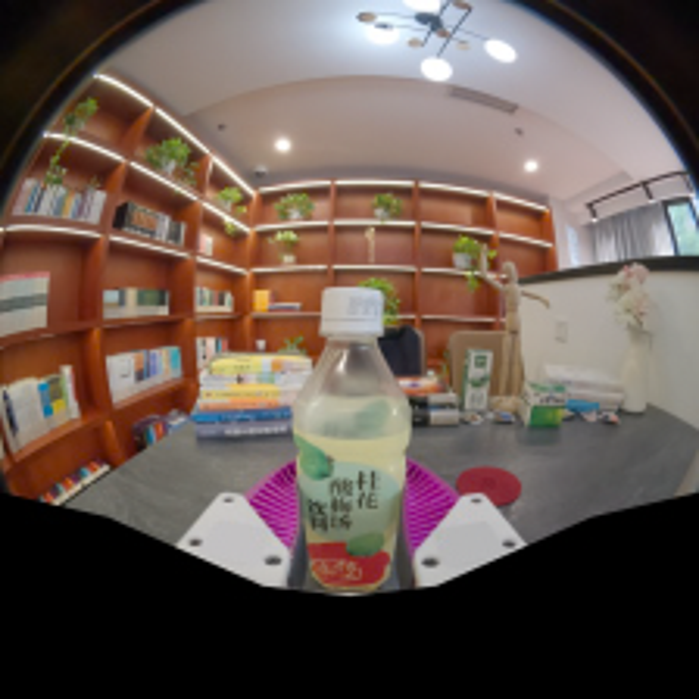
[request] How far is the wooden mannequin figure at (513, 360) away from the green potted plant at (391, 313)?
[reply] Roughly 1906 mm
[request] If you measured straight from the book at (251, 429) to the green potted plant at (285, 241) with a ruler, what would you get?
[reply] Roughly 2381 mm
